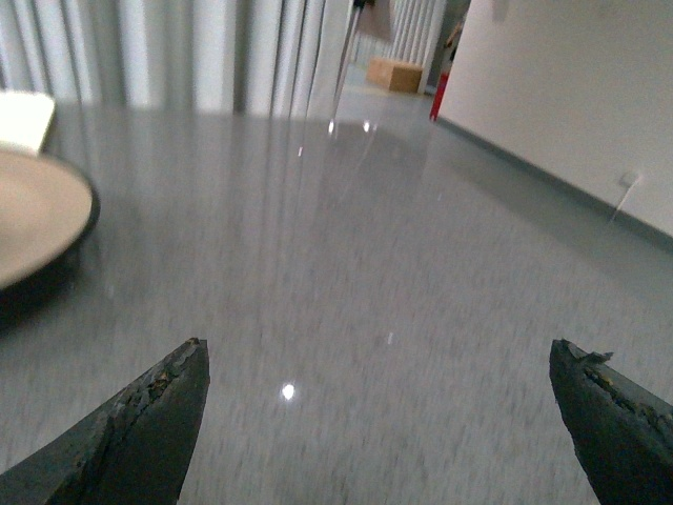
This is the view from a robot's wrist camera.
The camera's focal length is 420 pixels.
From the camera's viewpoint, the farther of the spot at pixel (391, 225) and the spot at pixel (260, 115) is the spot at pixel (260, 115).
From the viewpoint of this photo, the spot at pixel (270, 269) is thirty-two centimetres away.
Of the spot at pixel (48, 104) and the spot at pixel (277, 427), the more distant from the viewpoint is the spot at pixel (48, 104).
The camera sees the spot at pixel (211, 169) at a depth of forty-seven centimetres.
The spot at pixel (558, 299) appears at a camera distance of thirty-six centimetres.
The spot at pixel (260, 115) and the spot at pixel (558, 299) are fifty-four centimetres apart.
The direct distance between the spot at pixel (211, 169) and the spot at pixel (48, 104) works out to twenty-five centimetres.
